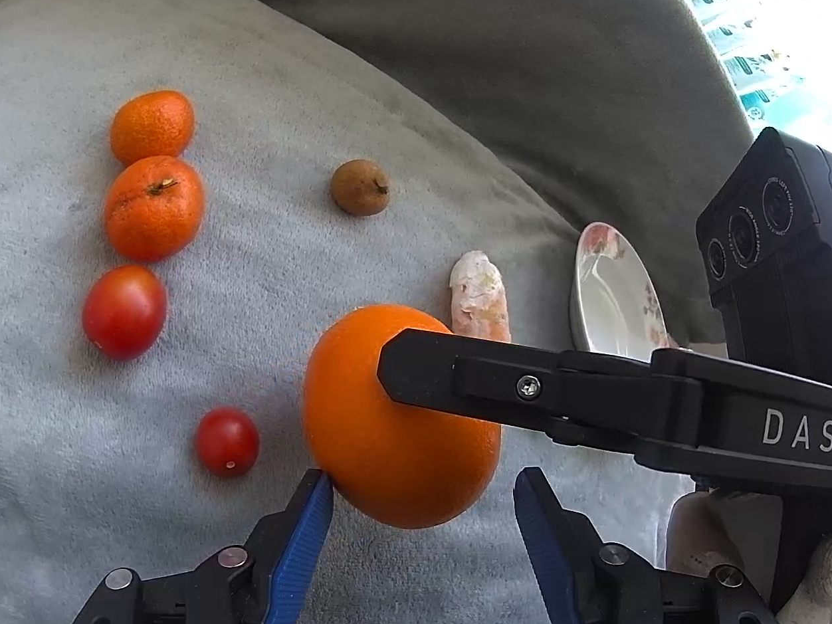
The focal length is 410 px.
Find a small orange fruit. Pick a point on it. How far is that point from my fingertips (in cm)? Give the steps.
Where the fingertips would meet: pixel (425, 476), depth ≈ 13.1 cm
Small orange fruit: pixel (413, 467), depth ≈ 10.9 cm
Forward = object depth - fingertip depth = 10.9 - 13.1 = -2.2 cm
Right of the fingertips ≈ -0.3 cm
Down from the fingertips ≈ -0.8 cm
Distance = √(forward² + right² + down²) = √((-2.2)² + (-0.3)² + (-0.8)²) = 2.4 cm
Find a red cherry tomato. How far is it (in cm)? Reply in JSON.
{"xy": [125, 308], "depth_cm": 10.5}
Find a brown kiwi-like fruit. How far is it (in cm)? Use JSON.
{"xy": [358, 182], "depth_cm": 17.4}
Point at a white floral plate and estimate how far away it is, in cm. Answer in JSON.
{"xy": [617, 317], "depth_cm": 35.0}
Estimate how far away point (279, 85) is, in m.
0.172
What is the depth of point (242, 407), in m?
0.147
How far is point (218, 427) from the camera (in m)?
0.126
